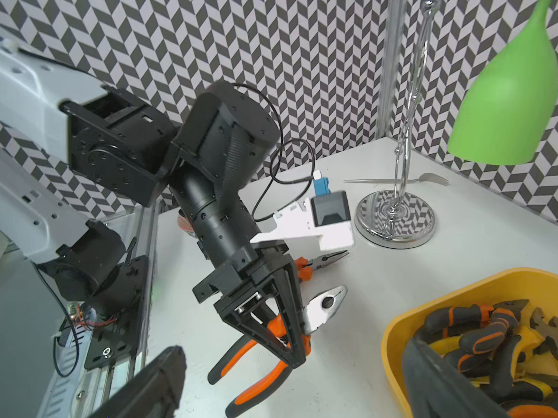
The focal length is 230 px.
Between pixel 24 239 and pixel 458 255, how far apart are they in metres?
0.64

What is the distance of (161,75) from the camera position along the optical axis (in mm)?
507

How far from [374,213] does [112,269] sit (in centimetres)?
46.4

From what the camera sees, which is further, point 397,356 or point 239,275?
point 397,356

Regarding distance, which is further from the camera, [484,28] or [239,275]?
[484,28]

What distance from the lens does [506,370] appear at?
8.93 inches

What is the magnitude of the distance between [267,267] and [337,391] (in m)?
0.20

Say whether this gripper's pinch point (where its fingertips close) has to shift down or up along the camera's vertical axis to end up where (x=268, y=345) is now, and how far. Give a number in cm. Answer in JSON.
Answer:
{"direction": "down", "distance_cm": 5.5}

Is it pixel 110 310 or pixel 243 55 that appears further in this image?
pixel 243 55

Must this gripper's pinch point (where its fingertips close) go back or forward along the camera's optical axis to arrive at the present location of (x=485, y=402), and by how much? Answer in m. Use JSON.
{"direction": "back", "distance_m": 0.031}

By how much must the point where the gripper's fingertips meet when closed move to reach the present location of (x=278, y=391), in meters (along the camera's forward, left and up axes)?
(0.186, 0.003, -0.154)

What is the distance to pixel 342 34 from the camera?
59.6 cm

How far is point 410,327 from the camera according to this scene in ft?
0.90

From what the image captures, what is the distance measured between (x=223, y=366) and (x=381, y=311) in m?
0.24

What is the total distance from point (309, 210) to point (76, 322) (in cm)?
42.1

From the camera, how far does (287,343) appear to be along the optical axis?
0.20 meters

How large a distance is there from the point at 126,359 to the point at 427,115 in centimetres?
77.7

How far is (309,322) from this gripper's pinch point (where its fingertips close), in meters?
0.11

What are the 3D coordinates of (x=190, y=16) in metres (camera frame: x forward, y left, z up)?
(0.477, 0.180, 0.362)

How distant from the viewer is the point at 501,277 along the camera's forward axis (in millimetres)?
294

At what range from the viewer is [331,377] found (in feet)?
0.94

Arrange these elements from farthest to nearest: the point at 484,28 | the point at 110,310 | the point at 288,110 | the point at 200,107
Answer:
the point at 288,110 > the point at 484,28 > the point at 110,310 > the point at 200,107

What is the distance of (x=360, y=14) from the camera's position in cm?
58.5

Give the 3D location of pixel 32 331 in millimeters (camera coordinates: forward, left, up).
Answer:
(368, 407, -189)

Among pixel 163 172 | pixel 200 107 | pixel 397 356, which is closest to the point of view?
pixel 200 107

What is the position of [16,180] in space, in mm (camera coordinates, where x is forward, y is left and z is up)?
(259, 301, 30)

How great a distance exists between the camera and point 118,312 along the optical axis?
36.5 centimetres
